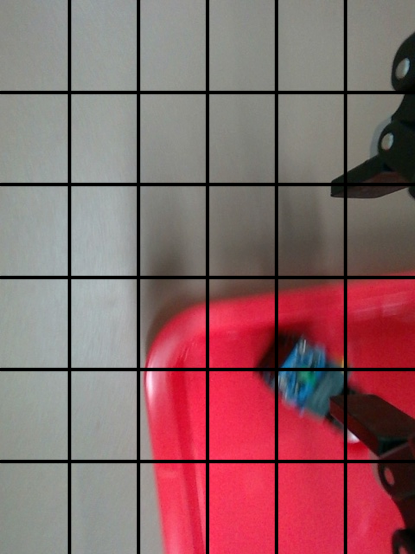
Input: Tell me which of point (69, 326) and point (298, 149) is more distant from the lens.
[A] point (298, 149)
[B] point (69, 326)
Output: [A] point (298, 149)
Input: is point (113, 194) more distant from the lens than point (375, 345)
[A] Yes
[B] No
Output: [B] No
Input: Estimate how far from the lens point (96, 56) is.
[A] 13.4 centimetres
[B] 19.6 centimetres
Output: [B] 19.6 centimetres
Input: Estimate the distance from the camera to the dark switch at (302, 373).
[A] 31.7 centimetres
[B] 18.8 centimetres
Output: [B] 18.8 centimetres
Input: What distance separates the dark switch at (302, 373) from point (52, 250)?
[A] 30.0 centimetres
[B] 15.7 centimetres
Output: [B] 15.7 centimetres
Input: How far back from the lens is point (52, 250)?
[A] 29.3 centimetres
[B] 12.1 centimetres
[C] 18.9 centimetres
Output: [C] 18.9 centimetres
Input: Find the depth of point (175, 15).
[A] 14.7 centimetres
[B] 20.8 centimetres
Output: [B] 20.8 centimetres
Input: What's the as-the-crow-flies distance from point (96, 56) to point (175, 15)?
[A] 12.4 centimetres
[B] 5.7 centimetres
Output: [B] 5.7 centimetres
